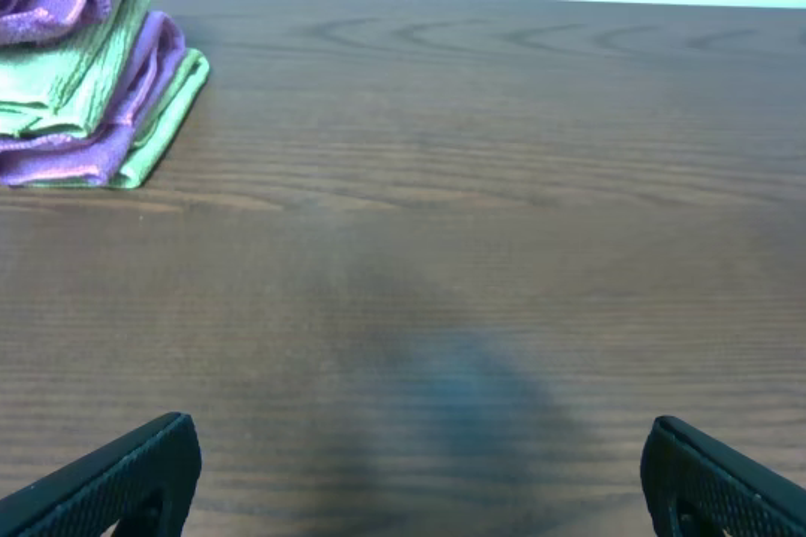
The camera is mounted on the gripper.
The approach-axis offset between the TCP and the cloth at column 14, row 91 is 19.4 cm.
The sideways and vertical offset from the gripper's axis to the cloth at column 14, row 91 is 21.0 cm left and 4.5 cm up.
